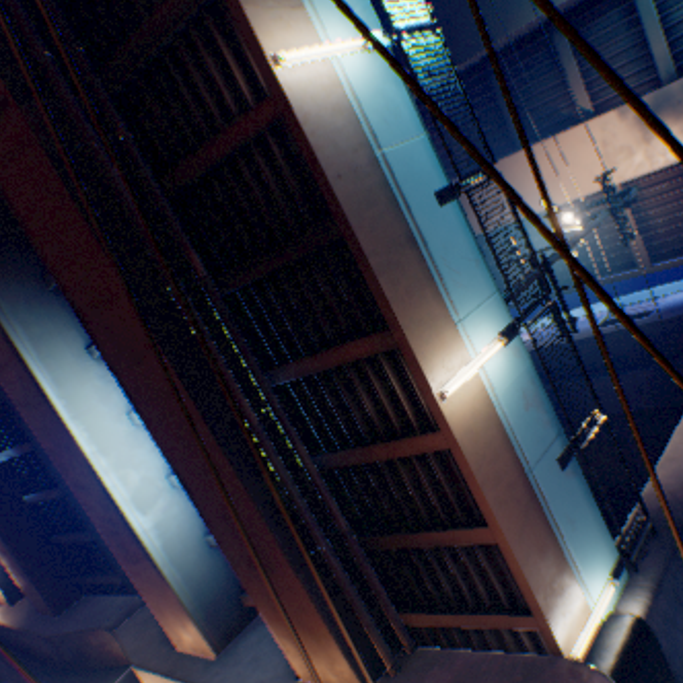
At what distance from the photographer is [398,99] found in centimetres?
1027

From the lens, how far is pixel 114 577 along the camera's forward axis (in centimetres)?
2311

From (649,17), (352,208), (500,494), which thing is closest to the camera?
(352,208)

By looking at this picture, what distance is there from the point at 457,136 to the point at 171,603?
15.9 metres

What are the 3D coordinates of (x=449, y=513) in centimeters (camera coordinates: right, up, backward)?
(187, -293, -1095)

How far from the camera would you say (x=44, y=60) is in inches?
403

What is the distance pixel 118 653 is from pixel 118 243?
1604 centimetres

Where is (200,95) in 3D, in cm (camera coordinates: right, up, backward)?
(-205, 366, -1030)

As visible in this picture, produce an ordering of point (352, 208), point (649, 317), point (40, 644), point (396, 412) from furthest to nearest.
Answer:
point (40, 644) > point (649, 317) > point (396, 412) > point (352, 208)

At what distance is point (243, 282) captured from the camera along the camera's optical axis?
35.8ft

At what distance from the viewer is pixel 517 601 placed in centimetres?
1089

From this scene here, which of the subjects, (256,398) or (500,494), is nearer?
(500,494)

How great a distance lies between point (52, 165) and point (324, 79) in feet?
14.1

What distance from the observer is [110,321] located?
37.8ft

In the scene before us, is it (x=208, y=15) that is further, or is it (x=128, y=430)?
(x=128, y=430)

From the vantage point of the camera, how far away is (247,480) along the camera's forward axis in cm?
1122

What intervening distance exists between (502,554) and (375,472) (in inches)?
105

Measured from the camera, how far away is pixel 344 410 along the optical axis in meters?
11.4

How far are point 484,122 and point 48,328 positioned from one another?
1624 centimetres

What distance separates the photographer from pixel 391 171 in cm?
986

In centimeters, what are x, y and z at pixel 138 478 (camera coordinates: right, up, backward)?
(-458, -318, -1566)

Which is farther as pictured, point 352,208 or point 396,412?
point 396,412

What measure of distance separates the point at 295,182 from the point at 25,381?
8.92 meters
